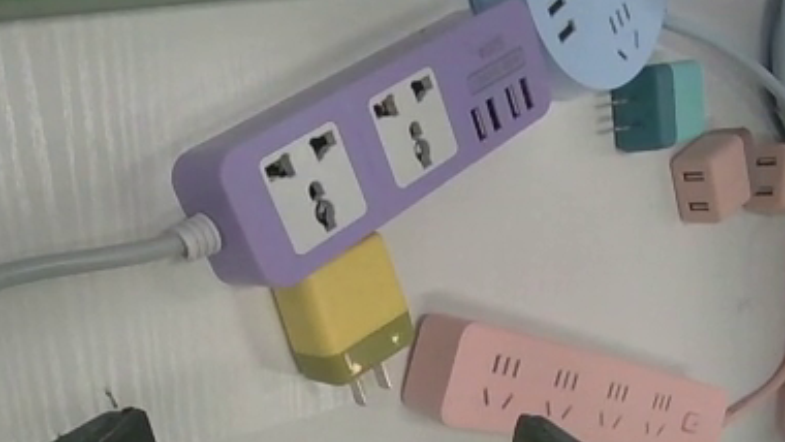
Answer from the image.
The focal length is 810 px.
Input: Viewed from the camera, which direction does the pink power strip at pixel [476, 374] move if it trades places with the purple power strip at pixel [269, 178]: left or right?
Output: Left.
Input: Would a robot that believes the yellow plug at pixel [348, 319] is further left than the pink power strip at pixel [476, 374] in this view be mistaken?
Output: No.
Input: Suppose the picture is drawn on a screen starting at its bottom row. Which shows up first, the yellow plug or the purple power strip at pixel [269, 178]?
Output: The yellow plug.
